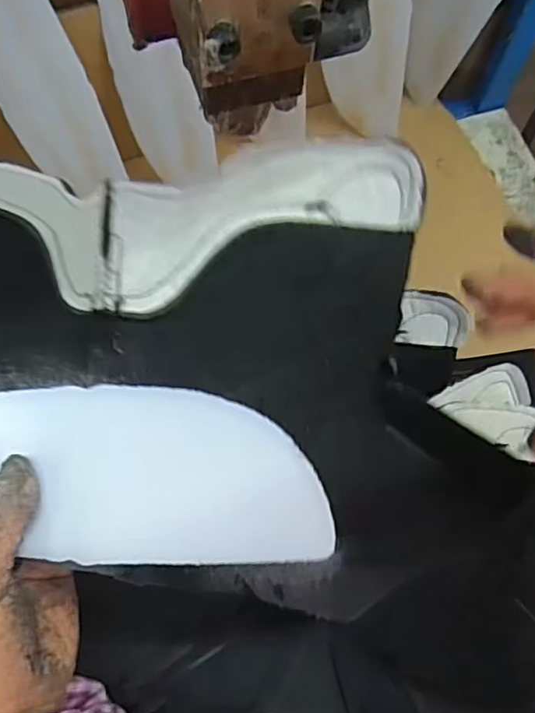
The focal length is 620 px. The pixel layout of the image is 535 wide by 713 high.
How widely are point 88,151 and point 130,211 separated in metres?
0.26

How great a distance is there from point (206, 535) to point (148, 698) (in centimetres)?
15.5

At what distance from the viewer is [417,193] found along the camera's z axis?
0.26m

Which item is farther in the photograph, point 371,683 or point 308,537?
point 371,683

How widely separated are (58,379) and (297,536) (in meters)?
0.13

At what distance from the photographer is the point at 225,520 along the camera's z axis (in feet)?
0.75

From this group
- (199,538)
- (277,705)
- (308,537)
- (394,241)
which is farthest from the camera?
(277,705)

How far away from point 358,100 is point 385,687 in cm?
47.3

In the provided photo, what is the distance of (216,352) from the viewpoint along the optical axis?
278 mm

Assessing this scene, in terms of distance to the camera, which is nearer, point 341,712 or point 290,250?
point 290,250

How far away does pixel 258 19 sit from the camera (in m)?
0.18

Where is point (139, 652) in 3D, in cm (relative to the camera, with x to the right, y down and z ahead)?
(-7.0, 16.3, 32.2)

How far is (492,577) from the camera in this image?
14.45 inches

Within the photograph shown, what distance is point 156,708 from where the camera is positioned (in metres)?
0.32

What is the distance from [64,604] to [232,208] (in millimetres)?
193

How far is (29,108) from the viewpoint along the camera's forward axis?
0.48m

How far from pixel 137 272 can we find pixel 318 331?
83mm

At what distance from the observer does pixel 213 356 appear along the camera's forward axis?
0.28 m

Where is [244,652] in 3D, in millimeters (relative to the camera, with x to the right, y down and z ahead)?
(-12, 159, 316)

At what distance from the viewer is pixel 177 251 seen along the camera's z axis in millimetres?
271

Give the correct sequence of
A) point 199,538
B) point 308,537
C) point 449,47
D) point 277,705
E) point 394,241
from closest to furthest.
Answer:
point 308,537
point 199,538
point 394,241
point 277,705
point 449,47

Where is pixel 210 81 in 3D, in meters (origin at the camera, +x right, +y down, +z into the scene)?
(-0.017, -0.077, 0.189)

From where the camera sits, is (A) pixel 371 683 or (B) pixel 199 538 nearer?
(B) pixel 199 538
